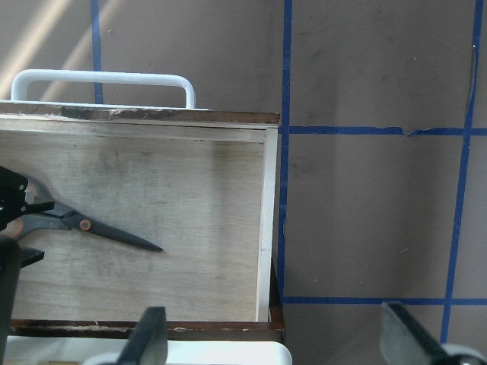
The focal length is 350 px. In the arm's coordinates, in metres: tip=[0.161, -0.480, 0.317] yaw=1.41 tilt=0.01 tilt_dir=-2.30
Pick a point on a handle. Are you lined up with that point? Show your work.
Handle: pixel (24, 77)
Where the gripper would land: (261, 229)
Offset right in the picture ≈ -0.209 m
Offset up in the picture ≈ 0.142 m
Picture right, in the arm's axes = (cos(yaw), sin(yaw)) = (cos(1.41), sin(1.41)) = (0.160, 0.987)
Picture up, in the arm's axes = (-sin(yaw), cos(yaw)) = (-0.987, 0.160)
Move = offset right × picture right + offset up × picture up = -0.209 × (0.160, 0.987) + 0.142 × (-0.987, 0.160) = (-0.174, -0.184) m
Target = tip + move = (0.161, -0.480) + (-0.174, -0.184) = (-0.013, -0.664) m
Distance to move = √((-0.174)² + (-0.184)²) = 0.253 m
Lined up (within 0.02 m)? 0.253 ≥ 0.02, so no
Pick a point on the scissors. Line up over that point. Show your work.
Scissors: pixel (63, 217)
Where the gripper would land: (261, 229)
Offset right in the picture ≈ -0.197 m
Offset up in the picture ≈ 0.010 m
Picture right, in the arm's axes = (cos(yaw), sin(yaw)) = (cos(1.41), sin(1.41)) = (0.160, 0.987)
Picture up, in the arm's axes = (-sin(yaw), cos(yaw)) = (-0.987, 0.160)
Move = offset right × picture right + offset up × picture up = -0.197 × (0.160, 0.987) + 0.010 × (-0.987, 0.160) = (-0.041, -0.193) m
Target = tip + move = (0.161, -0.480) + (-0.041, -0.193) = (0.120, -0.673) m
Distance to move = √((-0.041)² + (-0.193)²) = 0.197 m
Lined up before the move (within 0.02 m)? 0.197 ≥ 0.02, so no
